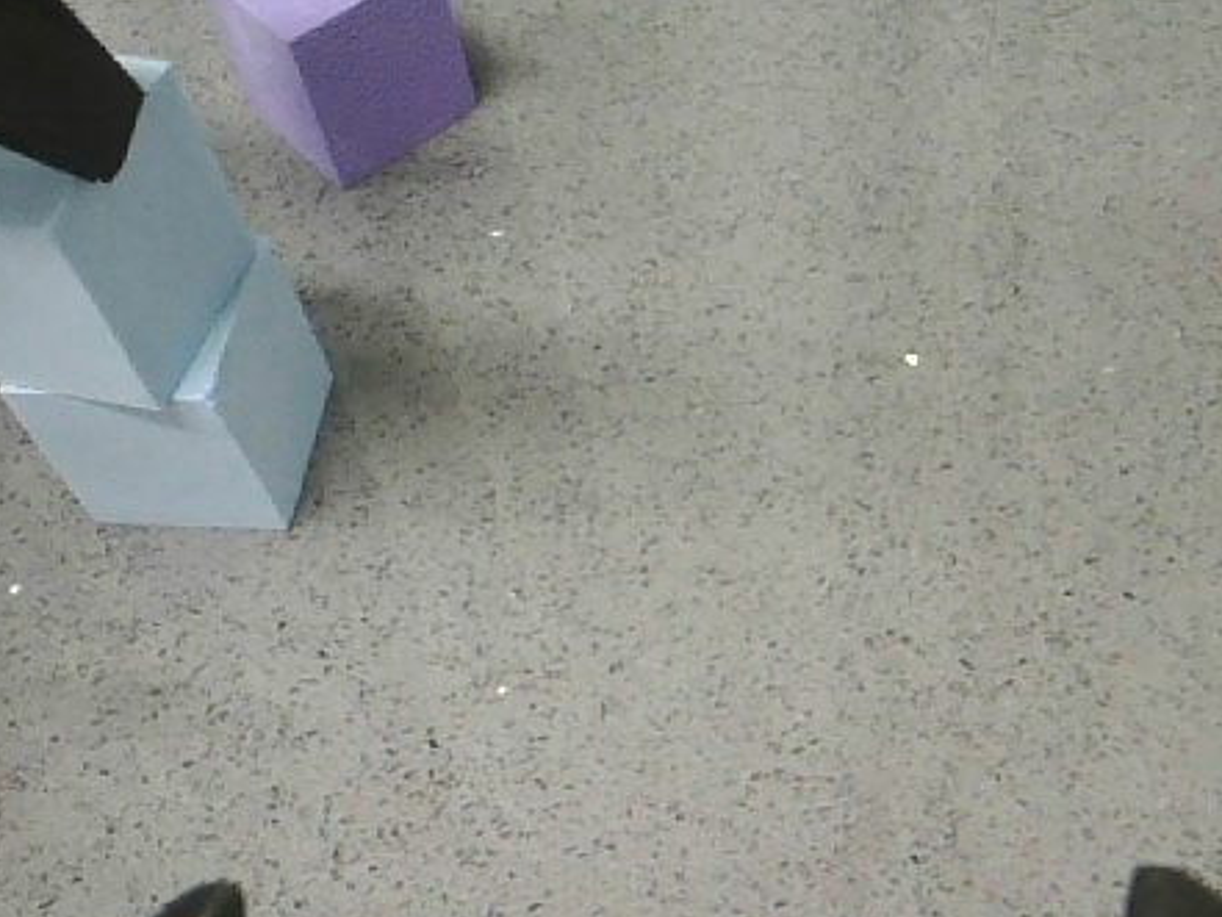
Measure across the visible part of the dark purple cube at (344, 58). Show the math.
Actual span ≈ 7.8 cm
Edge pixels: (247, 88), (457, 25)
Span in the image = sqrt((457 - 247)^2 + (88 - 25)^2) = 219 px
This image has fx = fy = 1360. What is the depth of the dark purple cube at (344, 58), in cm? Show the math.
Depth = focal length * actual span / span in the image = 1360 * 7.8 / 219 = 48.4 cm
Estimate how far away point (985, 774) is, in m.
0.35
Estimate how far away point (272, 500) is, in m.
0.39
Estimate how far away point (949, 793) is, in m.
0.35
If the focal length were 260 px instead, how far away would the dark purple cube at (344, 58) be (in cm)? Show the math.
Depth = focal length * actual span / span in the image = 260 * 7.8 / 219 = 9.3 cm
